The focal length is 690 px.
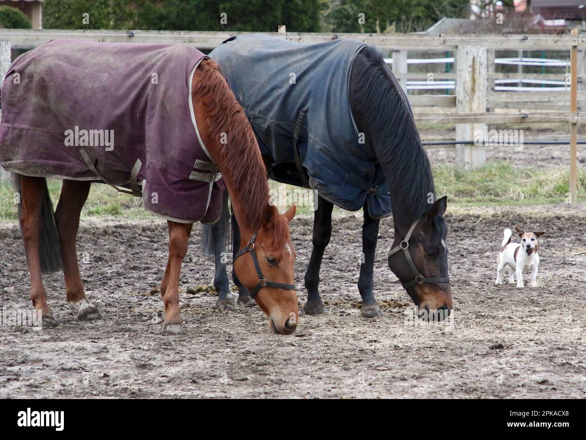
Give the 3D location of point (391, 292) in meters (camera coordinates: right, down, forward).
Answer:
(0.77, 0.56, 5.42)

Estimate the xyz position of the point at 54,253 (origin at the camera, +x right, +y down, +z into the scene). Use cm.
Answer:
(-164, 23, 477)

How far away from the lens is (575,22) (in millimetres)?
31886

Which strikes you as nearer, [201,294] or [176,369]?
[176,369]

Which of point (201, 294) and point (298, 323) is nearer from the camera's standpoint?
point (298, 323)

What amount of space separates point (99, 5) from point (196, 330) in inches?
608

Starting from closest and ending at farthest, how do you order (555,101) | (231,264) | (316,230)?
1. (316,230)
2. (231,264)
3. (555,101)

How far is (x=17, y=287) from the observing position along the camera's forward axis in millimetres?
5364

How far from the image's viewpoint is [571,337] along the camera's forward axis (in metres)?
4.10

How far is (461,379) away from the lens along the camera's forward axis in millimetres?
3342

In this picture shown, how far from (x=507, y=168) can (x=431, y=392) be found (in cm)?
735

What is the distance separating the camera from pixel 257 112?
488 centimetres

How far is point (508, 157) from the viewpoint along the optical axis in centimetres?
1176

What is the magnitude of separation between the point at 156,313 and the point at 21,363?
3.78ft

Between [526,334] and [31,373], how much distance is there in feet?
9.21

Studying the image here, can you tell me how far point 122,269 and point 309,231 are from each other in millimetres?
2208

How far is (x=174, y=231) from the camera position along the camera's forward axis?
421 centimetres

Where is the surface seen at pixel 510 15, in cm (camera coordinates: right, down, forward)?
(858, -806, 2740)

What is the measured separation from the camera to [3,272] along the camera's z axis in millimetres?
5763

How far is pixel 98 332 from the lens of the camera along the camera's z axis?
14.2 ft

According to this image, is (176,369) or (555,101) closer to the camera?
(176,369)

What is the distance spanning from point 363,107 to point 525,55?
69.7 feet

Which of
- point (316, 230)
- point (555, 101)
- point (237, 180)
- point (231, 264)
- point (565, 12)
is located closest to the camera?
point (237, 180)
